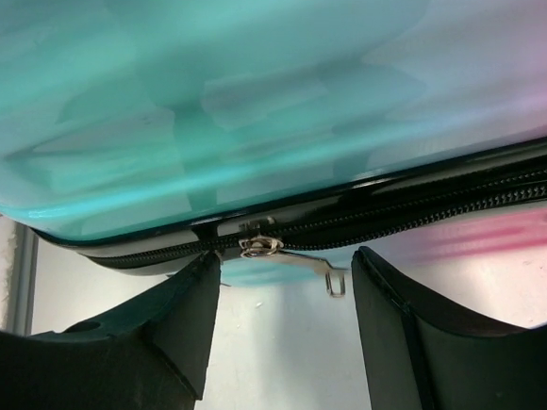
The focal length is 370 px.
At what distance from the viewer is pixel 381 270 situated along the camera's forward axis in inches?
4.52

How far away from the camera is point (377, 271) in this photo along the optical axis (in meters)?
0.114

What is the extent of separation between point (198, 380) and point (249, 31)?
0.098 metres

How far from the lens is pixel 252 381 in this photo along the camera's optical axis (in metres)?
0.233

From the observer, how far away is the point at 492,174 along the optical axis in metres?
0.100

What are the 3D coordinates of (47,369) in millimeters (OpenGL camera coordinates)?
(-30, -21, -50)

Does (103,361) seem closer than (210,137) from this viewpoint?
Yes

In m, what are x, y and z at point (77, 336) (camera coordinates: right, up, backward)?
(-0.035, -0.024, -0.068)

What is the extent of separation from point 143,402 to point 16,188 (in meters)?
0.071

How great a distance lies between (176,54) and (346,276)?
18.6 cm

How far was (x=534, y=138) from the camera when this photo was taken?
3.67 inches

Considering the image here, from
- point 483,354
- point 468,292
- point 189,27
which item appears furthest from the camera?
point 468,292

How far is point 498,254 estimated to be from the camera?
0.208 metres

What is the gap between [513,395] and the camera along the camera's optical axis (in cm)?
4.8

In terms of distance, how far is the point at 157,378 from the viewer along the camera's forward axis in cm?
8.1

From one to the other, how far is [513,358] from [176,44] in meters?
0.075

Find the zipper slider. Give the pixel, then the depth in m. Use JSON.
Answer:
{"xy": [256, 247], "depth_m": 0.127}

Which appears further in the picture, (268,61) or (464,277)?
(464,277)
